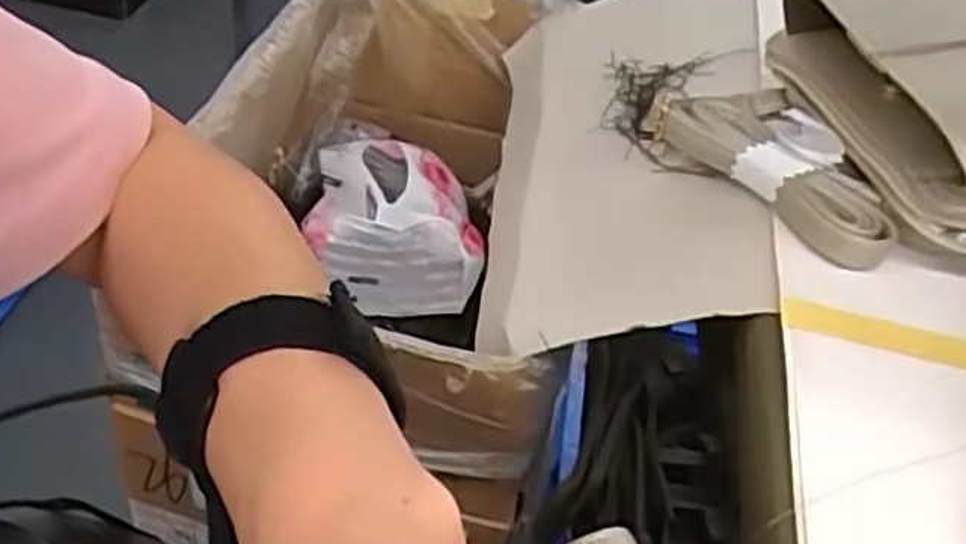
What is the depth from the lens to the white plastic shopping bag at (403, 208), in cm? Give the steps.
Opposite edges: (370, 125), (370, 317)
Real size across the view ≈ 12.3 cm
Size in the image = 317 - 125 = 192 px
Focal length ≈ 910 px
Depth = focal length × real size / size in the image = 910 × 12.3 / 192 = 58.3 cm
